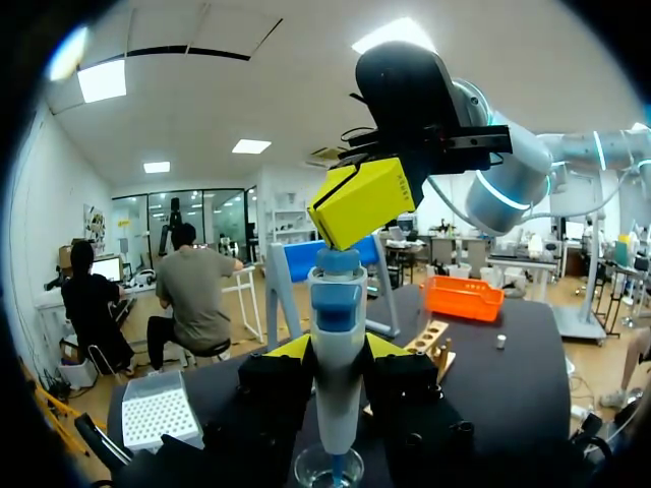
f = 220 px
Query: how far away is point x=423, y=262 from point x=255, y=135
Answer in centimetres. Reply in plain English.
Result: Around 456 cm, point to point.
Query: I'm trying to figure out how much farther back point x=290, y=155 is than point x=308, y=124. Any idea in centimetres? Reply in plain English.
Result: 126 cm, approximately.
Query: For this image, determine the depth of point x=182, y=176. Answer in centimetres. Reply in plain English.
Result: It's 412 cm away.
